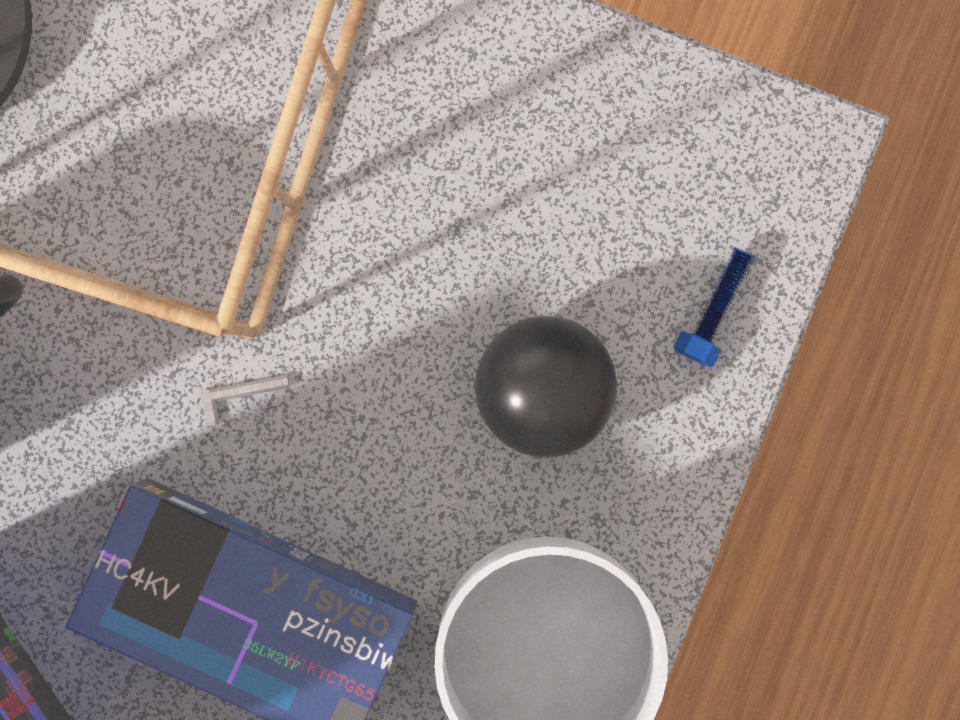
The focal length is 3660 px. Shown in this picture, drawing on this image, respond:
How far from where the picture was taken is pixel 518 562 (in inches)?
58.37

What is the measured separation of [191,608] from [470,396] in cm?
15.6

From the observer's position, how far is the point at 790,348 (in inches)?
58.53

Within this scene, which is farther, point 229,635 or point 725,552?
point 725,552

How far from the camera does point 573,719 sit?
1482 mm

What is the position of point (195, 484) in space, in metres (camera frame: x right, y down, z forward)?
(-0.115, 0.051, 1.487)

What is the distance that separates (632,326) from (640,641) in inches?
5.02

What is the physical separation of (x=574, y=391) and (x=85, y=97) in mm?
236

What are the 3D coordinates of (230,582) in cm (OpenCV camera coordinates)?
(-9.6, 8.5, 140.7)

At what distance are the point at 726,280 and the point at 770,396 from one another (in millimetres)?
51

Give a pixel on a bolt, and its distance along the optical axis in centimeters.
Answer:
(714,313), 147.4 centimeters

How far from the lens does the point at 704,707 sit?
7.689ft

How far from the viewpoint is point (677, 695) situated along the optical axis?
234.4 centimetres

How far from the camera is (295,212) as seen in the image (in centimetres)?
148.0

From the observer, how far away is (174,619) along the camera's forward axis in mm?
1407

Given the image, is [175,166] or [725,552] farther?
[725,552]

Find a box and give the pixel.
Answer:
(239, 610)

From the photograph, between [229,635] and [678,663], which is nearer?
[229,635]

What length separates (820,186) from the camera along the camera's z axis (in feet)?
4.877
